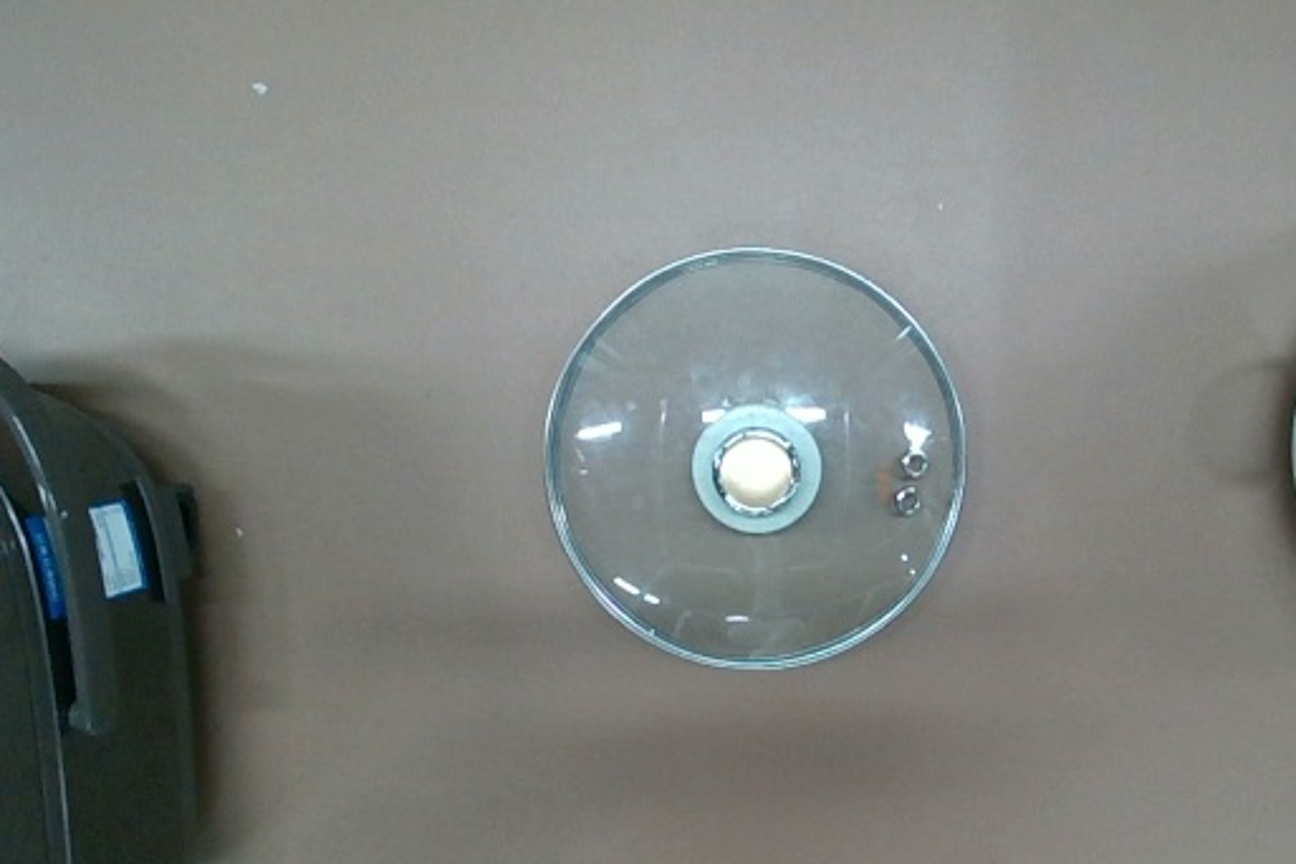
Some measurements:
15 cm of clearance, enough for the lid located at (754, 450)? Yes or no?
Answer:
no
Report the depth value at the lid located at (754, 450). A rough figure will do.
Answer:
51 cm
